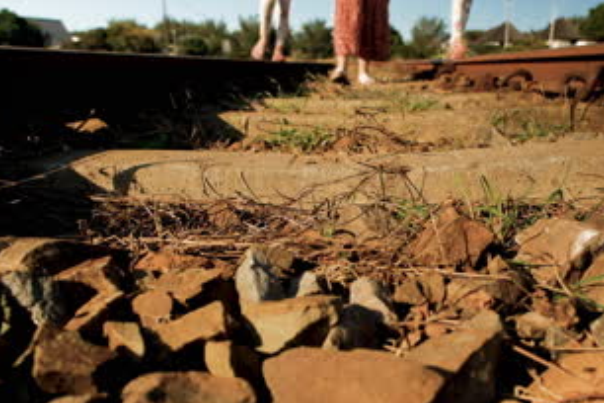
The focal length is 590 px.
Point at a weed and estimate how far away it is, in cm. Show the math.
Position in the image: (526, 125)
Endpoints: (490, 121), (569, 131)
Span in pixels = sqrt((569 - 490)^2 + (131 - 121)^2) = 80 px
Real span: about 11.7 cm
Depth = focal length * real span / span in pixels = 590 * 11.7 / 80 = 86.3 cm
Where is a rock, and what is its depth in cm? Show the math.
Position in the image: (348, 396)
Endpoints: (271, 392), (433, 400)
Span in pixels = sqrt((433 - 271)^2 + (400 - 392)^2) = 162 px
Real span: about 9.6 cm
Depth = focal length * real span / span in pixels = 590 * 9.6 / 162 = 35.0 cm
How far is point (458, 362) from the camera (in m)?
0.365
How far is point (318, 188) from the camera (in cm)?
59.5
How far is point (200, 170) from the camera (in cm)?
61.2
